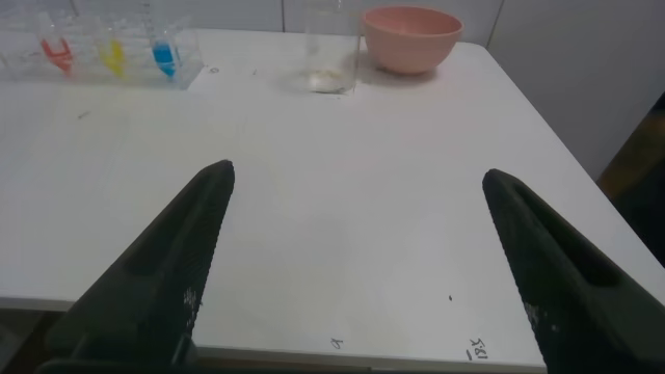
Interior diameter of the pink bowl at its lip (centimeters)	14.1 centimeters
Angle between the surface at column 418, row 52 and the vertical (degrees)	21°
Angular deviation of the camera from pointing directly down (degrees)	48°
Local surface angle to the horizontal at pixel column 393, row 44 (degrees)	69°
